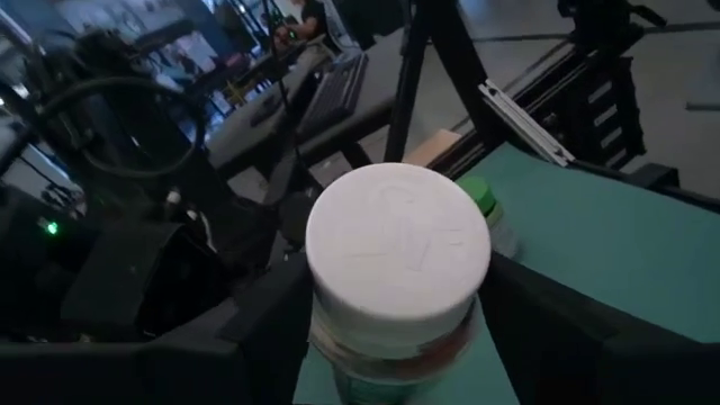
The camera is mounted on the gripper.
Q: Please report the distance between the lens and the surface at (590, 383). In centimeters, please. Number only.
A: 6.0
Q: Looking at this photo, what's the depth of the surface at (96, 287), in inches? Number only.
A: 5.6
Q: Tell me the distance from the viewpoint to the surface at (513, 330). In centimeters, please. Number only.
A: 8.5
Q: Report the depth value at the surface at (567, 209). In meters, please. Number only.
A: 0.386
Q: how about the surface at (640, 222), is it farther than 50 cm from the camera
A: no
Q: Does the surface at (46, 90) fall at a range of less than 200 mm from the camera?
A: no
